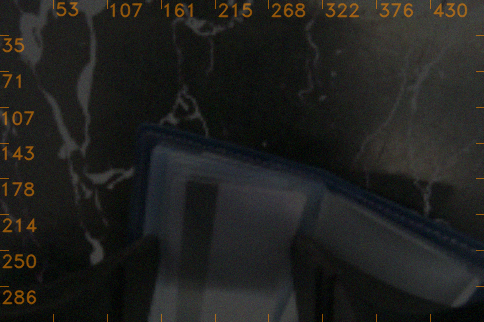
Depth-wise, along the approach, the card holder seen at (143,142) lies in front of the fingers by 32mm.
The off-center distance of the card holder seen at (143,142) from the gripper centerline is 36mm left.
